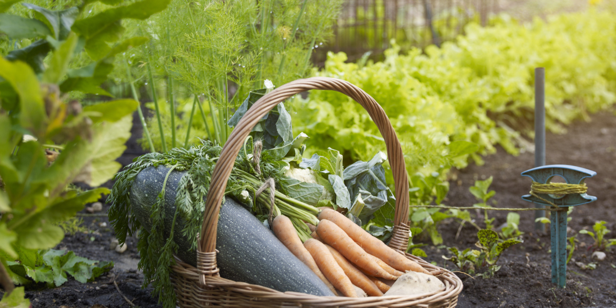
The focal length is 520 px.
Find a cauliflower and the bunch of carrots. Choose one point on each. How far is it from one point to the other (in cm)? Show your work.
Cauliflower: at (310, 179), depth ≈ 80.2 cm
Bunch of carrots: at (345, 255), depth ≈ 75.6 cm
Offset in the image plane ≈ 12.0 cm
Depth offset = 80.2 − 75.6 = 4.6 cm
Distance = √(offset in the image plane² + depth offset²) = √(12.0² + 4.6²) = 12.9 cm
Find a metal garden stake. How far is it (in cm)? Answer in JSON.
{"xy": [560, 202], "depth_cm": 79.6}
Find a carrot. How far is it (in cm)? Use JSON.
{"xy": [371, 243], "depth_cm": 76.3}
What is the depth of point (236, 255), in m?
0.667
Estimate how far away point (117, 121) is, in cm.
52.8
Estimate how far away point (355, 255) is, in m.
0.748
